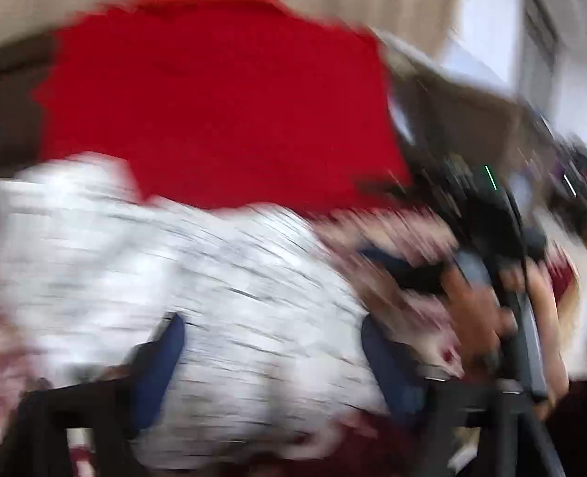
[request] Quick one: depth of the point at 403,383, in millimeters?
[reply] 80 mm
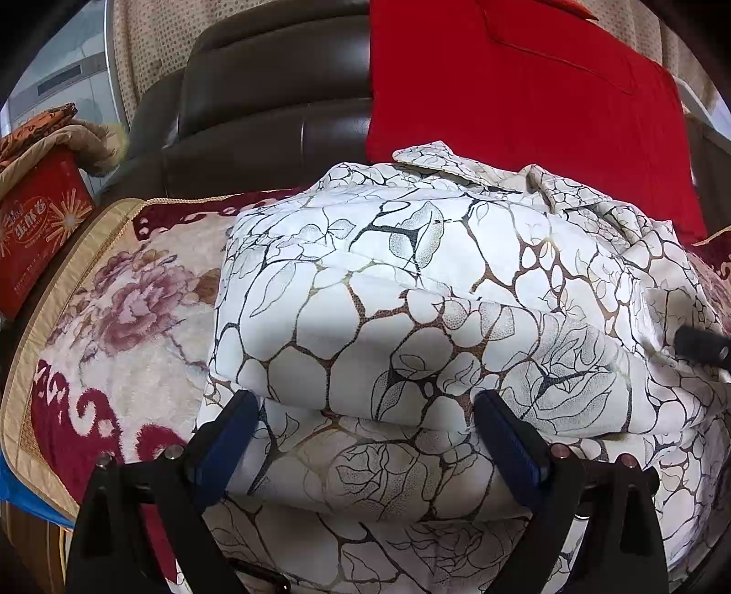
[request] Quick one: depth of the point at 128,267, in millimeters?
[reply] 274 mm
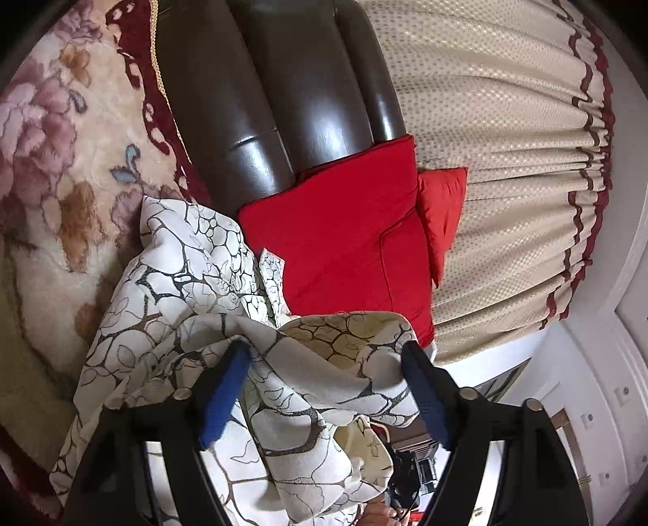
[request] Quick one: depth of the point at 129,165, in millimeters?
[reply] 159 mm
